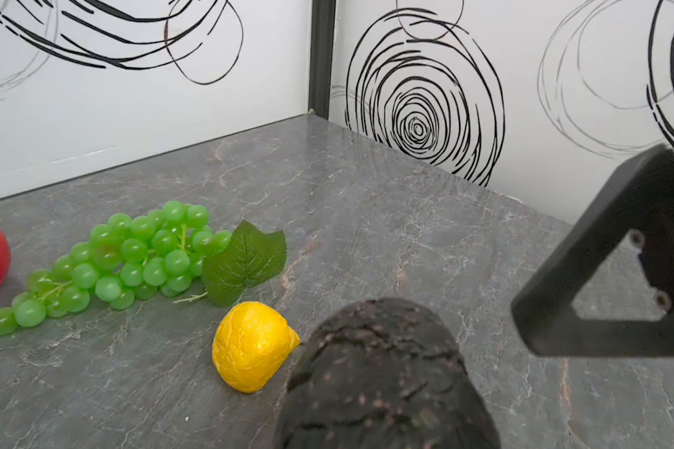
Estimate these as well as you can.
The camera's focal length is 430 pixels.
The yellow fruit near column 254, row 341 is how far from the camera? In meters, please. 0.288
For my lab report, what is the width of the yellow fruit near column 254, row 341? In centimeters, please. 4.9
